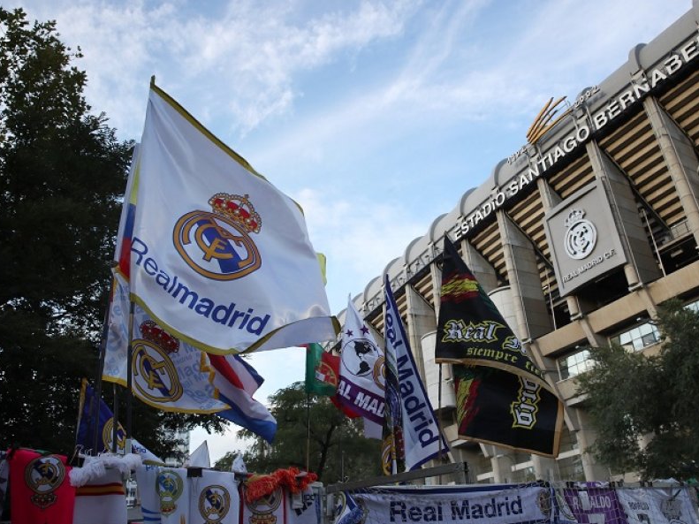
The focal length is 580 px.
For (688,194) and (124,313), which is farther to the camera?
(688,194)

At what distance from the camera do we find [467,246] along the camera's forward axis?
50050mm

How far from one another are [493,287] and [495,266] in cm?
206

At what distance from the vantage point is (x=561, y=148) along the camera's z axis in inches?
1589

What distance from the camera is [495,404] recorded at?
748cm

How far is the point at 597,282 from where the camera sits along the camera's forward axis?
39.6m

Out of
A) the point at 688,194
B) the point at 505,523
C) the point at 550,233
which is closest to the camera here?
the point at 505,523

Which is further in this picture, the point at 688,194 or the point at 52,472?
the point at 688,194

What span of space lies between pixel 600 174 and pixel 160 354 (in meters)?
35.9

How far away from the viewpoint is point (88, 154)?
58.2 feet

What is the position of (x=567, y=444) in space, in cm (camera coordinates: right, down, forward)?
(1559, 1307, 4045)

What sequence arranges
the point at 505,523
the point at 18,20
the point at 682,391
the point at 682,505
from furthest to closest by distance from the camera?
the point at 682,391 > the point at 18,20 > the point at 682,505 > the point at 505,523

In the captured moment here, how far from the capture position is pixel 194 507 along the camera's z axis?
5976 mm

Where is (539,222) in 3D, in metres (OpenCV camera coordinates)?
(14.87, -3.11, 44.43)

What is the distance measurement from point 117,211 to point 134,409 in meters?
5.64

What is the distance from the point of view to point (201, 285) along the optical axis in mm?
5531

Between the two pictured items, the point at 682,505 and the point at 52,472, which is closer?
the point at 52,472

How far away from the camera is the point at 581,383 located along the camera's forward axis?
26919mm

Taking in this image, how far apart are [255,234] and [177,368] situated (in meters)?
2.57

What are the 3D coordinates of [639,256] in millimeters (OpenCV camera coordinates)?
(18128, -330, 35165)

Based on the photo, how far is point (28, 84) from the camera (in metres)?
15.5

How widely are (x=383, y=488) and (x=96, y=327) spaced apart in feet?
42.7

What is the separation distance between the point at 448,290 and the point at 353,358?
3.62 m
